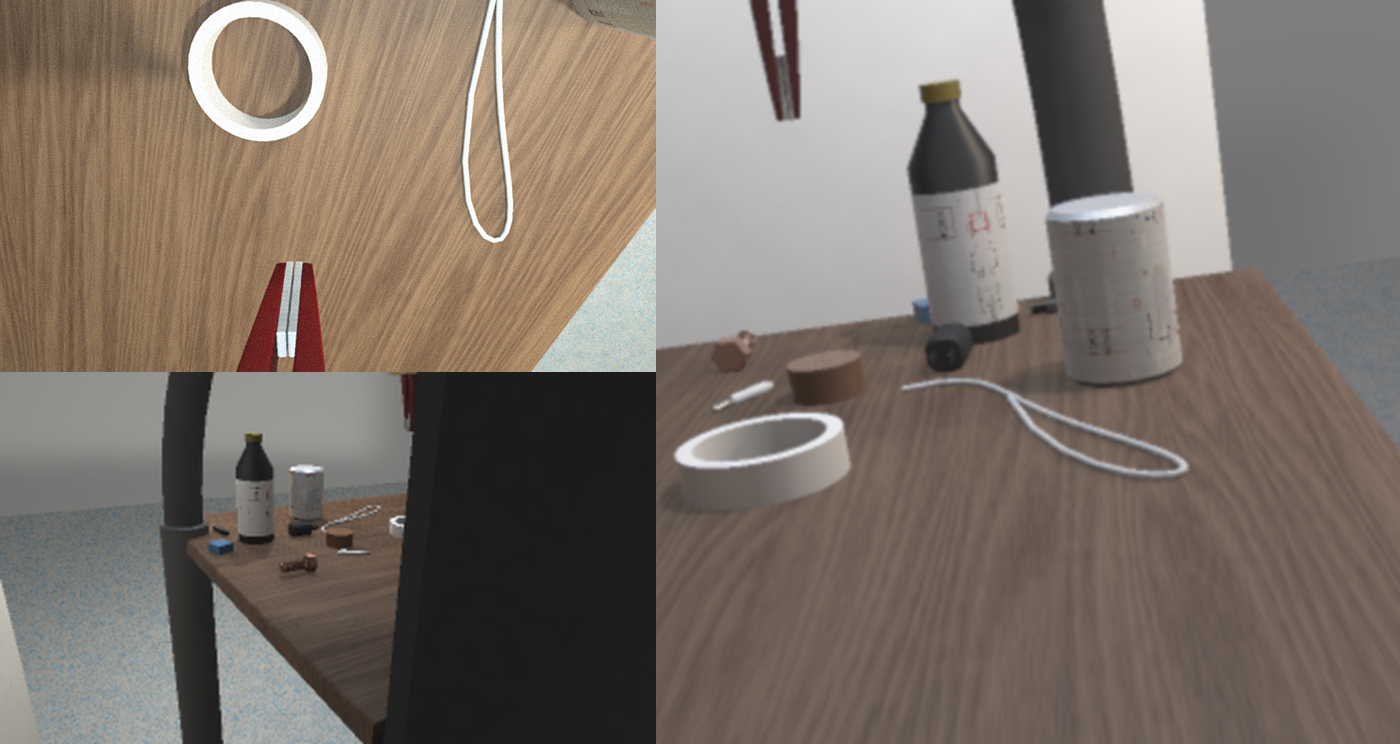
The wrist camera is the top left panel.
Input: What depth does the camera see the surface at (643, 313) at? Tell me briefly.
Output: Approximately 1551 mm.
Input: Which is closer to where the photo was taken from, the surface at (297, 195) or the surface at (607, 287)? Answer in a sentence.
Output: The surface at (297, 195) is in front.
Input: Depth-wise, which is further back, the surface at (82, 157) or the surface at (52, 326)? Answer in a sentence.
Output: That's the surface at (52, 326).
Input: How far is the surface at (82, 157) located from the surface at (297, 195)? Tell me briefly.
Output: Estimated: 179 mm.
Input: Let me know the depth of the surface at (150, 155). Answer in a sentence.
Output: It's about 344 mm away.
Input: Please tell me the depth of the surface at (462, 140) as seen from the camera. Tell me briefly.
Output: 326 mm.
